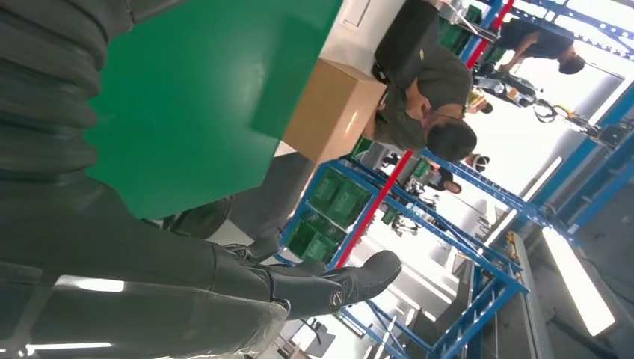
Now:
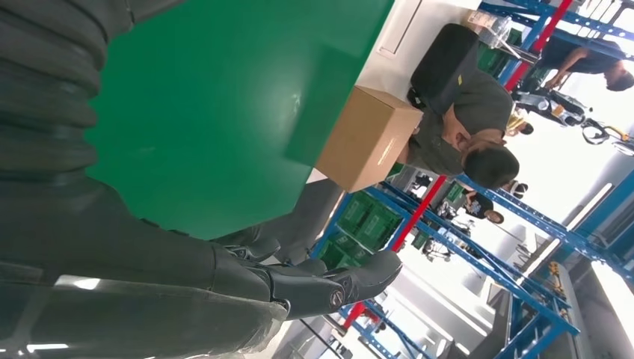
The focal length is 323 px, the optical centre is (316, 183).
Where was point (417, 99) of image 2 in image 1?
[381, 74]
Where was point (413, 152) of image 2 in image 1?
[379, 128]
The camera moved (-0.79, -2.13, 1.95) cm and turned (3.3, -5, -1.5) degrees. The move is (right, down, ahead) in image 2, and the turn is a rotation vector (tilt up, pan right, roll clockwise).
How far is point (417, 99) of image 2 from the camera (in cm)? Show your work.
Same point in image 1: (381, 74)
Lens distortion: small
Corrected for the turn = (381, 74) rotated by (-3.3, 5, 1.5) degrees = (412, 94)
Disparity in x = 412 - 417 = -5 px, too small to triangulate
Depth by eye ≈ 97.8 cm
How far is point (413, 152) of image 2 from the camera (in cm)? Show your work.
Same point in image 1: (379, 128)
Lens distortion: small
Corrected for the turn = (379, 128) rotated by (-3.3, 5, 1.5) degrees = (409, 148)
Disparity in x = 409 - 413 = -4 px, too small to triangulate
Depth by eye ≈ 156.8 cm
